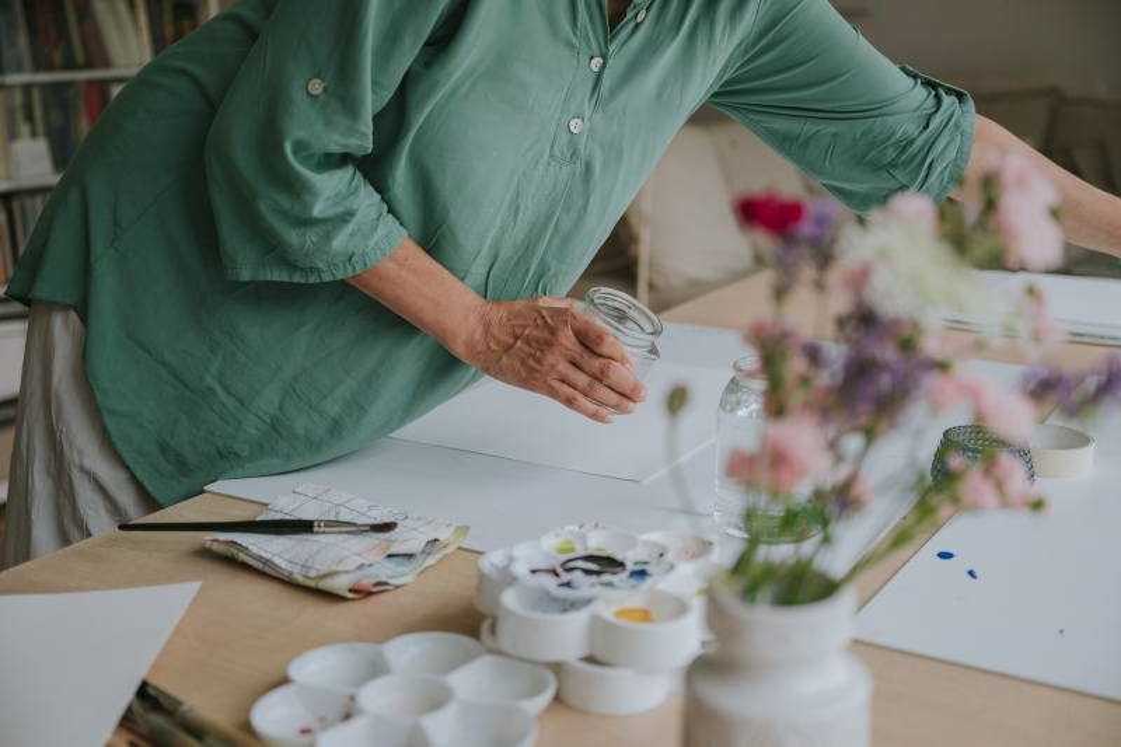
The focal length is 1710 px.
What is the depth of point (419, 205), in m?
1.442
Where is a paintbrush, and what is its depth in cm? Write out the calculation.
Position in the image: (262, 527)
Edge pixels: (117, 527), (394, 527)
Size in pixels = 394 − 117 = 277 px
True size ≈ 20.1 cm
Distance = focal length × true size / size in pixels = 1710 × 20.1 / 277 = 124.1 cm
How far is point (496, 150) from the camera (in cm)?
144.2
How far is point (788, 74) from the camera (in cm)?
173.0
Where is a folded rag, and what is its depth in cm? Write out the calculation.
Position in the image: (341, 551)
Edge pixels: (206, 543), (458, 545)
Size in pixels = √((458 − 206)² + (545 − 543)²) = 252 px
True size ≈ 17.9 cm
Distance = focal length × true size / size in pixels = 1710 × 17.9 / 252 = 121.5 cm
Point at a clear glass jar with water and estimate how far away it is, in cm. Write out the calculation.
Position in the image: (750, 442)
Edge pixels: (733, 365), (765, 543)
Size in pixels = √((765 − 733)² + (543 − 365)²) = 181 px
True size ≈ 14.0 cm
Distance = focal length × true size / size in pixels = 1710 × 14.0 / 181 = 132.3 cm
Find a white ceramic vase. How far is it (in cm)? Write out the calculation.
Position in the image: (778, 676)
Edge pixels: (688, 676), (870, 676)
Size in pixels = 870 − 688 = 182 px
True size ≈ 9.4 cm
Distance = focal length × true size / size in pixels = 1710 × 9.4 / 182 = 88.3 cm
